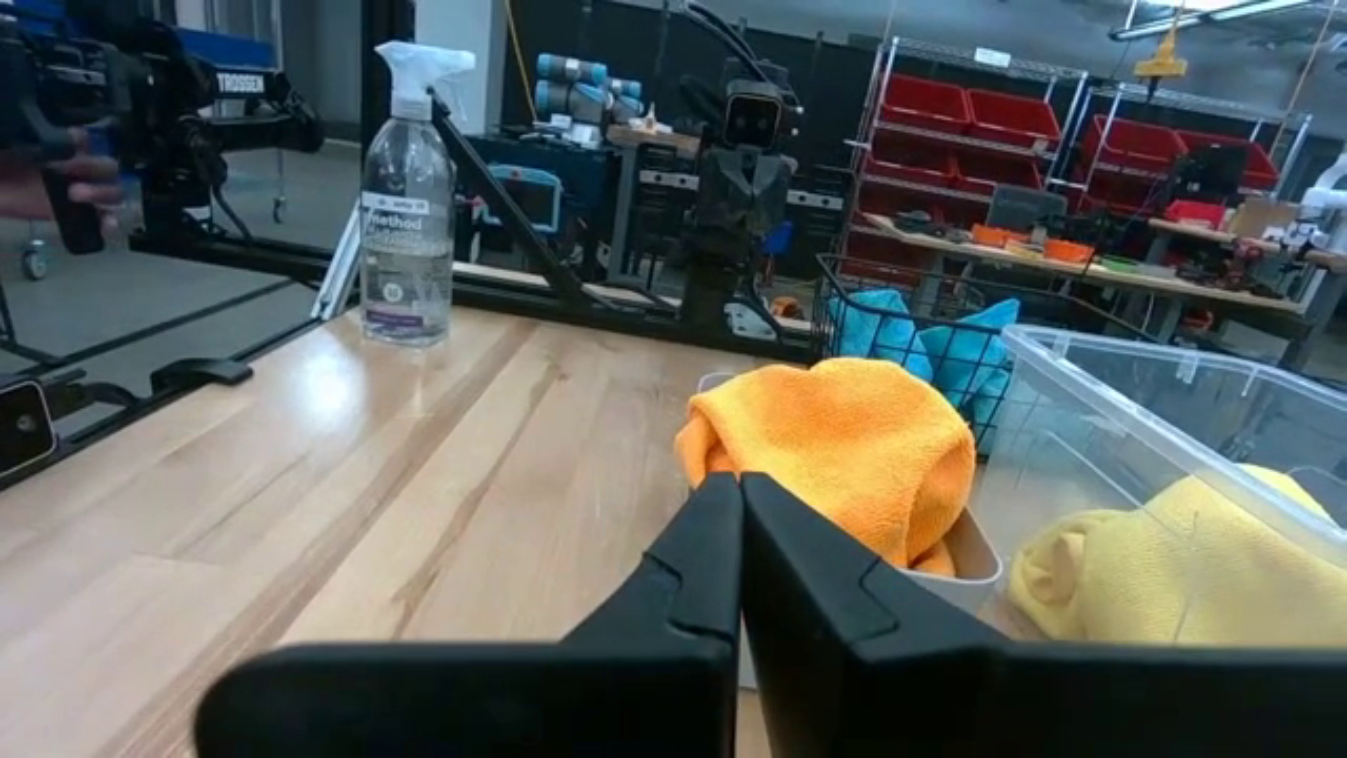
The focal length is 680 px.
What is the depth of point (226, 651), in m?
0.274
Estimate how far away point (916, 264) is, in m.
3.387
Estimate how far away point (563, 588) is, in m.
0.348
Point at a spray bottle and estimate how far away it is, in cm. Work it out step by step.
Position in the image: (409, 169)
Edges: (396, 341), (426, 46)
Span in the image = √((426 − 396)² + (341 − 46)²) = 297 px
True span ≈ 25.2 cm
Distance from the camera = focal length × true span / span in the image = 680 × 25.2 / 297 = 57.7 cm
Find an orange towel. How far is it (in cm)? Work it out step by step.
Position in the image: (845, 428)
Edges: (711, 390), (967, 493)
Span in the image = √((967 − 711)² + (493 − 390)²) = 276 px
True span ≈ 13.3 cm
Distance from the camera = focal length × true span / span in the image = 680 × 13.3 / 276 = 32.8 cm
